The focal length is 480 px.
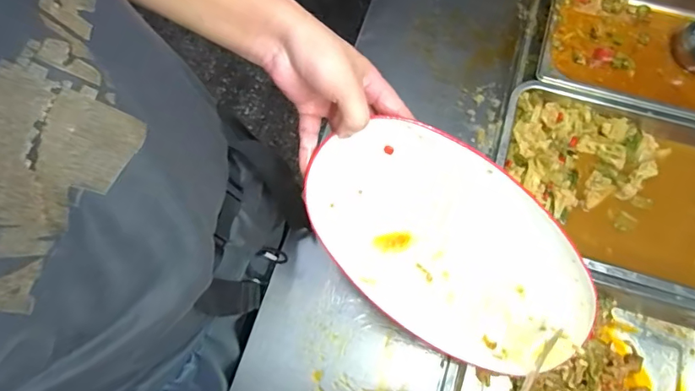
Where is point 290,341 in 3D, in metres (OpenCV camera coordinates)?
(-0.069, 0.183, 0.623)

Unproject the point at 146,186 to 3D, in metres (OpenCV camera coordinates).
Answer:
(-0.128, -0.007, 0.322)

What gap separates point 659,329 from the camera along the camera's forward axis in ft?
2.031

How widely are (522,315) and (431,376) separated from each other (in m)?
0.151

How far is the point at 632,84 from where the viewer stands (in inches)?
28.97

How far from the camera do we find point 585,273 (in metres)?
0.487

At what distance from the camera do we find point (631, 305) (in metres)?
0.627

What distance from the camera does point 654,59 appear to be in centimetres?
74.0

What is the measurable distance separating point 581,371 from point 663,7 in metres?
0.612

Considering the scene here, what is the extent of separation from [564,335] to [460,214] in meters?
0.184

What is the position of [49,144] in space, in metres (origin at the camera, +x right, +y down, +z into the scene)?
(-0.158, -0.028, 0.270)

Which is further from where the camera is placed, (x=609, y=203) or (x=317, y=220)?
(x=609, y=203)

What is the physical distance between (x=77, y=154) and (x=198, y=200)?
9.2cm

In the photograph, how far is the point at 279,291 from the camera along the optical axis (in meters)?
0.661

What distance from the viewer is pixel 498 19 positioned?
0.733m

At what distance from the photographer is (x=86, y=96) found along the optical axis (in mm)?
266

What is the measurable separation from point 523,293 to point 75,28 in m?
0.452

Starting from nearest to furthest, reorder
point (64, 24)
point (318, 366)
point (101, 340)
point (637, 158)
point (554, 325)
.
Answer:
point (64, 24) → point (101, 340) → point (554, 325) → point (318, 366) → point (637, 158)

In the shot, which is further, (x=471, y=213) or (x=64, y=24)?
(x=471, y=213)

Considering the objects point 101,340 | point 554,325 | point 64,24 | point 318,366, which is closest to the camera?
point 64,24

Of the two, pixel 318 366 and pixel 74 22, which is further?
pixel 318 366

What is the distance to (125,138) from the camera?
0.293 meters

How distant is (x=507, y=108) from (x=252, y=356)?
48.9 cm
